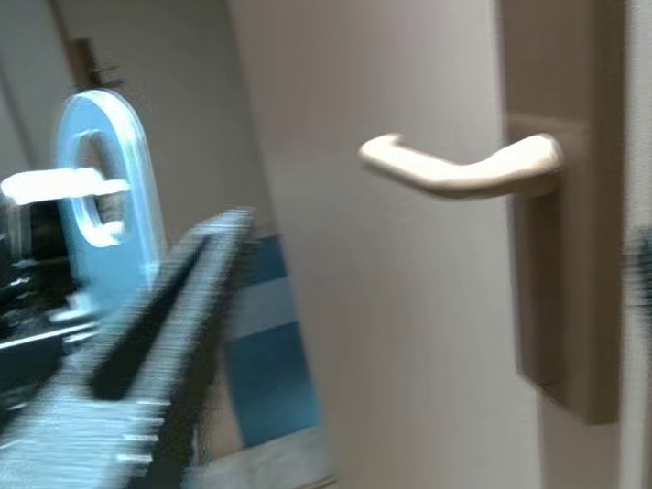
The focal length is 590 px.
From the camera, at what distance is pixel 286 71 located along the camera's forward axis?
745mm

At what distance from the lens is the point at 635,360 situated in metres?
0.279

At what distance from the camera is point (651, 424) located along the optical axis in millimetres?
286

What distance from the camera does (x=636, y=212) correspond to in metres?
0.253

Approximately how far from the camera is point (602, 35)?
0.236 metres

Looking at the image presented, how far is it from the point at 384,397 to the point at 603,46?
615 millimetres

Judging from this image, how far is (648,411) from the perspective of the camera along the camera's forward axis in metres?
0.282

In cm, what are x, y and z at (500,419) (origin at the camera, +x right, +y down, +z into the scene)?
(14.2, 14.2, 46.1)

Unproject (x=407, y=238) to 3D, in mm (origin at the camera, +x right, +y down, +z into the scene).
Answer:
(77, -5, 547)

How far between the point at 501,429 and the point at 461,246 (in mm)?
156

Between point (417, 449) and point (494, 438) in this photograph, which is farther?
point (417, 449)

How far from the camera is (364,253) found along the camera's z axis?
0.683 m

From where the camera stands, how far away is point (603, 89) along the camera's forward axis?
0.799 feet

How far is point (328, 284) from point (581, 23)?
666 mm

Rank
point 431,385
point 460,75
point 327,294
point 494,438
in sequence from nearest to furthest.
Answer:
1. point 460,75
2. point 494,438
3. point 431,385
4. point 327,294

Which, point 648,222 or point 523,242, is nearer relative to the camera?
point 648,222

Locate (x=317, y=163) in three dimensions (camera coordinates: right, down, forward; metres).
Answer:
(-0.008, -0.099, 0.748)

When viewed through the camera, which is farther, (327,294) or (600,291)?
(327,294)

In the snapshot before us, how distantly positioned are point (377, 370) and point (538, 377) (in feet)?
1.441

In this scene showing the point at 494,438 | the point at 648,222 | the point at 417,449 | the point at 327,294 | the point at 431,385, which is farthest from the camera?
the point at 327,294

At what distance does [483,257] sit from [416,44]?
16.5 centimetres

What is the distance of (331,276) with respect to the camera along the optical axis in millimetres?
843

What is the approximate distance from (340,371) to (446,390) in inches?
16.64
